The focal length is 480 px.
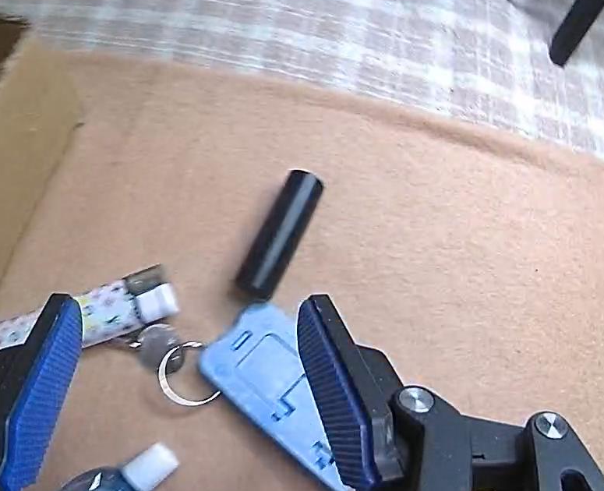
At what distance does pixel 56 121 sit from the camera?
0.629 feet

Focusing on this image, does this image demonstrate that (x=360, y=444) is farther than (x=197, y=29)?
No

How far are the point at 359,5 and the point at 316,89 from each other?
67mm

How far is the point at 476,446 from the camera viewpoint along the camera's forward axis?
0.259ft

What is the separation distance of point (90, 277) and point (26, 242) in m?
0.038

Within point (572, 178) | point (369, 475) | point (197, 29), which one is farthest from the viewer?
point (197, 29)

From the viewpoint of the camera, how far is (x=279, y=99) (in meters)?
0.220

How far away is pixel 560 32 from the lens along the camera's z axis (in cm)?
22.3

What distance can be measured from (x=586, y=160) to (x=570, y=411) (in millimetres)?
118

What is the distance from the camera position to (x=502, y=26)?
24.1 centimetres

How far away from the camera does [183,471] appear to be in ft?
0.552

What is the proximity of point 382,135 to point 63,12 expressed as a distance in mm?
205

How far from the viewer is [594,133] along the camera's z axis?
0.221 metres

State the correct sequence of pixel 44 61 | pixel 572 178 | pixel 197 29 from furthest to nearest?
pixel 197 29, pixel 572 178, pixel 44 61

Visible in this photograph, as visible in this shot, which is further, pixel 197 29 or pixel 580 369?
pixel 197 29

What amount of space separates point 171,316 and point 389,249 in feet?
0.302

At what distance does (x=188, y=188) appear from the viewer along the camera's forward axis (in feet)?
0.674

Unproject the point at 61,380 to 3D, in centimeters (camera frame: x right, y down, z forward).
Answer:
(-5.1, 3.2, 9.5)

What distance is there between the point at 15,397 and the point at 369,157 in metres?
0.174

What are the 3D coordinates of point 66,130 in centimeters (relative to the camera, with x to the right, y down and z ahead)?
(-11.0, -5.3, 20.4)

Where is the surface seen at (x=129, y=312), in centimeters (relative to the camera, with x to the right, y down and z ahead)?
(-6.4, 2.7, 17.5)

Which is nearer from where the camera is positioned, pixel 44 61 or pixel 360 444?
pixel 360 444

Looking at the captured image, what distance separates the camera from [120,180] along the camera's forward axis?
0.206 metres
